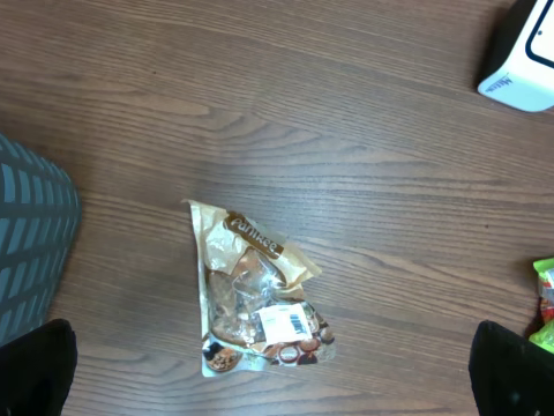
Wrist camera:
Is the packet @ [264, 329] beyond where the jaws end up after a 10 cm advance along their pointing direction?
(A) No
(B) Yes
(B) Yes

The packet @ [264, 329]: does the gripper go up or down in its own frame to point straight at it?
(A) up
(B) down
(B) down

